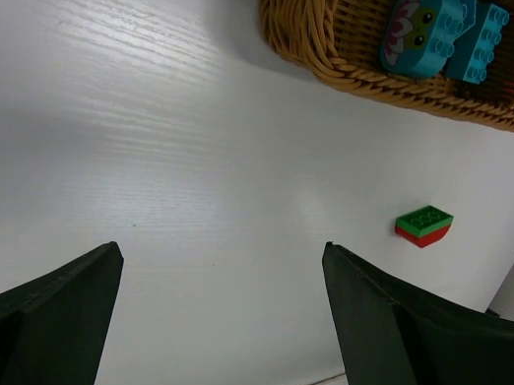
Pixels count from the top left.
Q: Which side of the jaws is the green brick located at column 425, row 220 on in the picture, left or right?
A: right
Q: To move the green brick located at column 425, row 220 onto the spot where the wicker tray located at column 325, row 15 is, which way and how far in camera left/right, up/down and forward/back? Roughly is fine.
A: left: 17 cm, then up: 11 cm, then back: 25 cm
